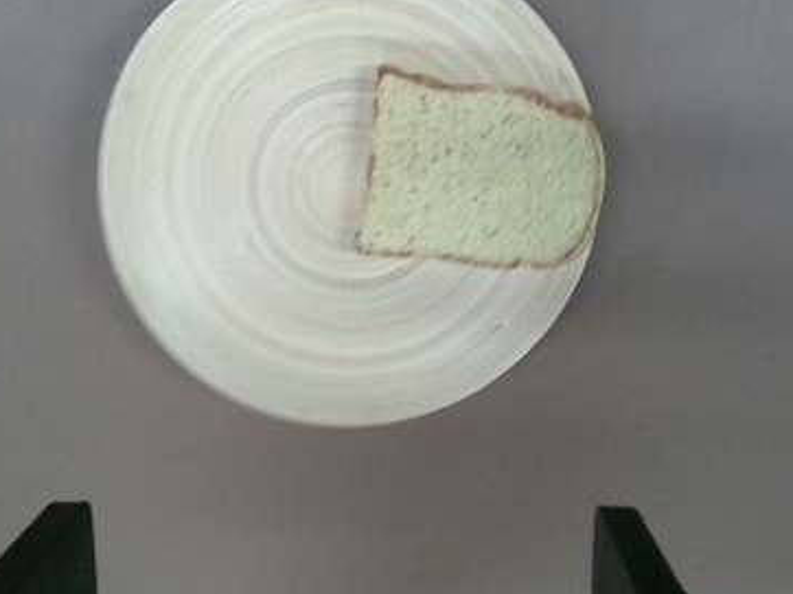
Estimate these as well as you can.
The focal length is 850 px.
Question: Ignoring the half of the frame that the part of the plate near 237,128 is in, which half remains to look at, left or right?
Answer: right

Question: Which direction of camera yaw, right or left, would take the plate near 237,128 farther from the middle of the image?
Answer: right

